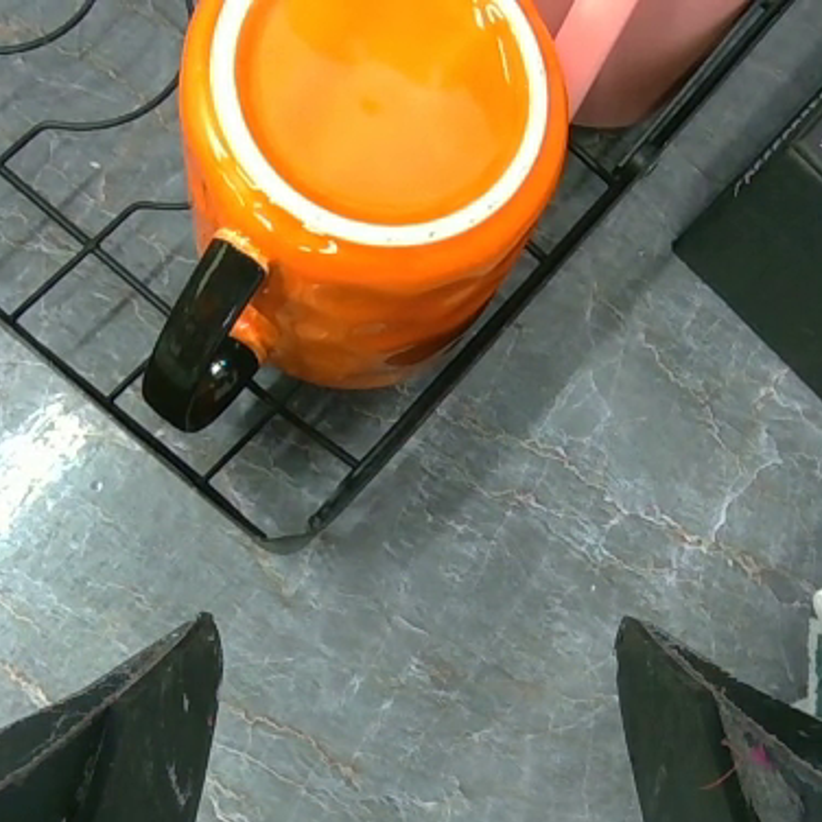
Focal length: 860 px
1. Copying the photo's arrangement of the orange mug at (377, 143) and the pink mug at (624, 49) onto a shelf, which side would the orange mug at (377, 143) occupy, left or right?
a: left
b: right
a
2. Sweeping your gaze from the left side of the picture, which of the pink mug at (624, 49) or the orange mug at (377, 143) would you notice earlier?
a: the pink mug
b: the orange mug
b
